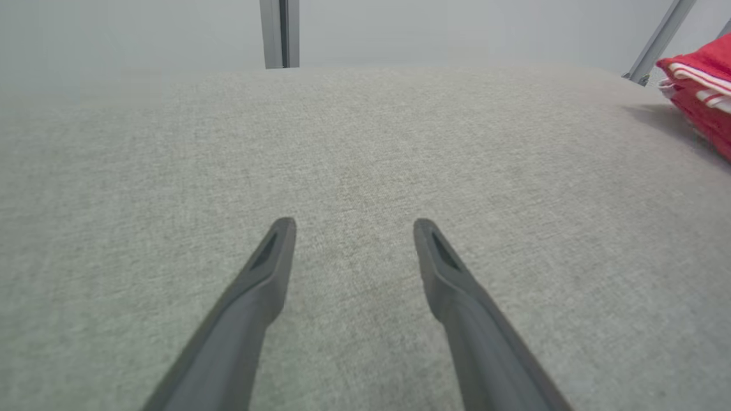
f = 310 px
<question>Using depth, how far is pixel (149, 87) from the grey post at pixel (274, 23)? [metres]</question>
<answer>0.373 m.</answer>
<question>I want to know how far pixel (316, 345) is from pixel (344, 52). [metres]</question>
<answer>0.615 m.</answer>
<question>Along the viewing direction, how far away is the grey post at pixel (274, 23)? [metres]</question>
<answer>0.528 m.</answer>
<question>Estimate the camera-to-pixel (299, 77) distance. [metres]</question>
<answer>0.261 m.</answer>
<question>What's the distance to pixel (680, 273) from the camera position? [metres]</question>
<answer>0.143 m.</answer>
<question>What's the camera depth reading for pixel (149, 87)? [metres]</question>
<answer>0.228 m.</answer>
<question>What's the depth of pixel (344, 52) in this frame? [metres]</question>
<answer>0.611 m.</answer>
